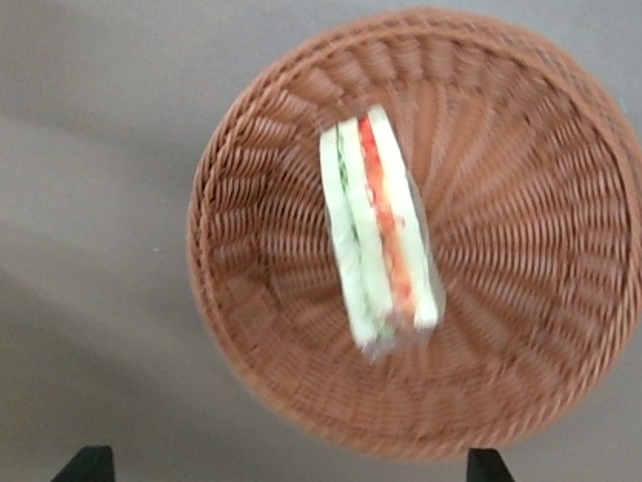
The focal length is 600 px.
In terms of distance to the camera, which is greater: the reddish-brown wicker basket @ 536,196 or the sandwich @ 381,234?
the reddish-brown wicker basket
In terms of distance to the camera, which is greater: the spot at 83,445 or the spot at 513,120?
the spot at 83,445
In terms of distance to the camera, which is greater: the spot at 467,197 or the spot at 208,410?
the spot at 208,410
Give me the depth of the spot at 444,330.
~0.428 m
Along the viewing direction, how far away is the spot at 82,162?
~0.443 m
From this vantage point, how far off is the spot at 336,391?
~0.432 m
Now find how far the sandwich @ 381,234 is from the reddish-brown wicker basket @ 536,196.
~0.130 m
